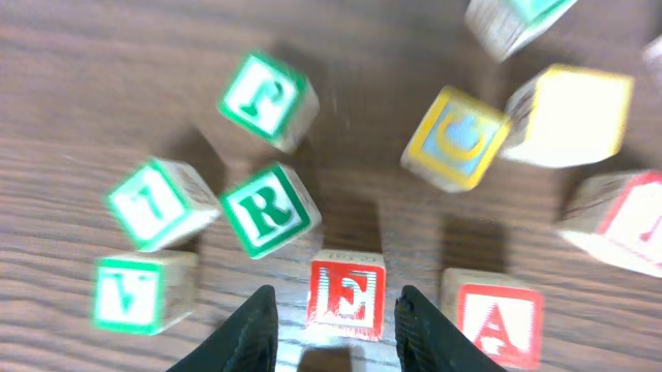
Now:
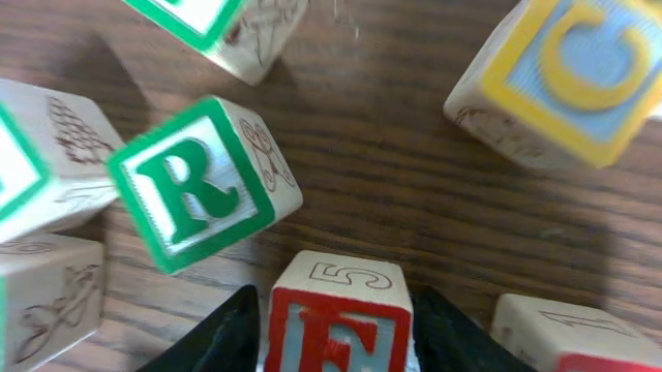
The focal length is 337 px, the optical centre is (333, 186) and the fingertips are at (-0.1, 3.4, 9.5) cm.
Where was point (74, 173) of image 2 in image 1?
[200, 208]
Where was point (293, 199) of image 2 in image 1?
[317, 217]
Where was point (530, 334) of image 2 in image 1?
[455, 283]
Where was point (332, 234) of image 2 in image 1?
[341, 238]
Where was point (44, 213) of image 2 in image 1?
[179, 232]
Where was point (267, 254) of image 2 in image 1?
[301, 254]
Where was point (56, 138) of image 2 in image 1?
[188, 190]
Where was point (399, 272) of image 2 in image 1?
[381, 257]
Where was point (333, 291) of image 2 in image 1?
[343, 261]
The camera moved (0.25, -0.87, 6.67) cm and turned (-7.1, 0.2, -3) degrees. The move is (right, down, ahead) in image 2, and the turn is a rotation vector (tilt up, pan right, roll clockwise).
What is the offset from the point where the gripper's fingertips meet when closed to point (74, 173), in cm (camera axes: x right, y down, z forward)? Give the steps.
In image 1: (200, 208)
Lens distortion: small
Without the rotation = (200, 208) rotated by (7.1, -0.2, 3) degrees = (199, 159)
Parallax in x = 199 − 74 = 125 px
Pixels from centre = 199 − 333 = -134 px
Depth = (focal length × move right − pixels from centre × move ahead) ÷ parallax = (337 × 0.25 − (-134) × 6.67) ÷ 125 = (84.25 − (-893.78)) ÷ 125 = 978.03 ÷ 125 = 7.8 cm
Right of the camera = (x − centre x) × depth ÷ focal length = (74 − 333) × 7.8 ÷ 337 = -6.0 cm
Down from the camera = (y − centre y) × depth ÷ focal length = (173 − 186) × 7.8 ÷ 337 = -0.3 cm
Offset = (right, down, depth) − fingertips = (-6.0, -0.3, 7.8) − (-0.1, 3.4, 9.5) = (-5.9, -3.7, -1.7) cm
Would closing now pinch that exact spot? no
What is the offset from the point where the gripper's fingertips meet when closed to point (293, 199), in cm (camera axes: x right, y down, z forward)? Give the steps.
In image 1: (317, 217)
Lens distortion: small
Without the rotation = (317, 217) rotated by (7.1, -0.2, 3) degrees = (315, 174)
Parallax in y = 174 − 199 = -25 px
Pixels from centre = 174 − 186 = -12 px
Depth = (focal length × move down − pixels from centre × move ahead) ÷ parallax = (337 × (-0.87) − (-12) × 6.67) ÷ (-25) = (-293.19 − (-80.04)) ÷ (-25) = -213.15 ÷ (-25) = 8.5 cm
Right of the camera = (x − centre x) × depth ÷ focal length = (293 − 333) × 8.5 ÷ 337 = -1.0 cm
Down from the camera = (y − centre y) × depth ÷ focal length = (199 − 186) × 8.5 ÷ 337 = 0.3 cm
Offset = (right, down, depth) − fingertips = (-1.0, 0.3, 8.5) − (-0.1, 3.4, 9.5) = (-0.9, -3.1, -1.0) cm
Would closing now pinch that exact spot? no
